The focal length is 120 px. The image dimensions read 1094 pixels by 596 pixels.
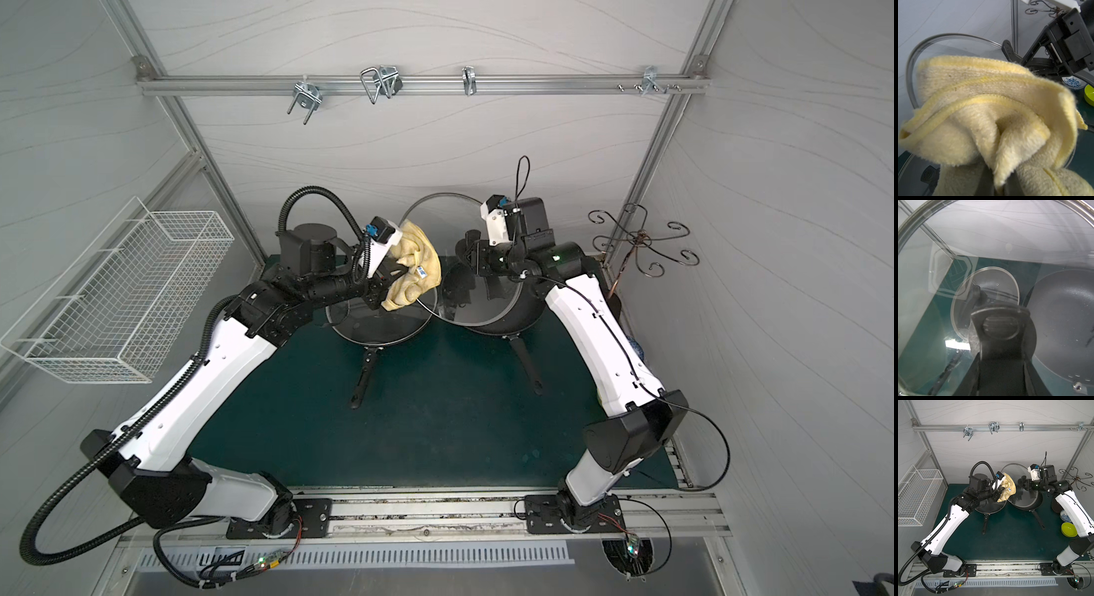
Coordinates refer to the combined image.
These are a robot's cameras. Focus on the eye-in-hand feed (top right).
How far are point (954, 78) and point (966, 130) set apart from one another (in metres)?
0.03

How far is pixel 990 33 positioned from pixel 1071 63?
570 mm

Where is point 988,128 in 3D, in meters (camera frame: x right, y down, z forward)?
(-0.004, 0.017, 0.072)

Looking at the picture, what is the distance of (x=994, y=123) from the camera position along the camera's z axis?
74 mm

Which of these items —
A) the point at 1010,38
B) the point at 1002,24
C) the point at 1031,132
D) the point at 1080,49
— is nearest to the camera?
the point at 1031,132

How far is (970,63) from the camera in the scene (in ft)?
0.23

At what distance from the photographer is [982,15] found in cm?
54.0

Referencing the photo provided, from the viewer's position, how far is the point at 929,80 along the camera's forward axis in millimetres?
71

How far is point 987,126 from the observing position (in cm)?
7.2

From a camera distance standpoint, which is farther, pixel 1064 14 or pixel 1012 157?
pixel 1064 14

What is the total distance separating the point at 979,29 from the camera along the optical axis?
1.843 ft

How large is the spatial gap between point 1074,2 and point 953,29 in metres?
0.47

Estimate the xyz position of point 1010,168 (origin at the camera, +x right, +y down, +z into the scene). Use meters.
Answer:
(0.009, 0.038, 0.070)

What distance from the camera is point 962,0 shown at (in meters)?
0.45

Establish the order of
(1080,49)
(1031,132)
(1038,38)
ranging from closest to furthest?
(1031,132), (1080,49), (1038,38)

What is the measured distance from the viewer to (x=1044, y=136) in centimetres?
7.0

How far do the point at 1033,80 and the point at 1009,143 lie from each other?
0.04 meters

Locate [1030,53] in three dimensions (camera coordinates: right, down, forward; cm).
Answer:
(4.7, -5.7, 15.7)

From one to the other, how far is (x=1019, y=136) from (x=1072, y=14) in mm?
124

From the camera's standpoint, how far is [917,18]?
372 mm

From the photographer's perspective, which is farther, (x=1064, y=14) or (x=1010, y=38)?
(x=1010, y=38)

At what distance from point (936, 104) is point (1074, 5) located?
15.5 cm

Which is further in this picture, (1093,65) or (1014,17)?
(1014,17)
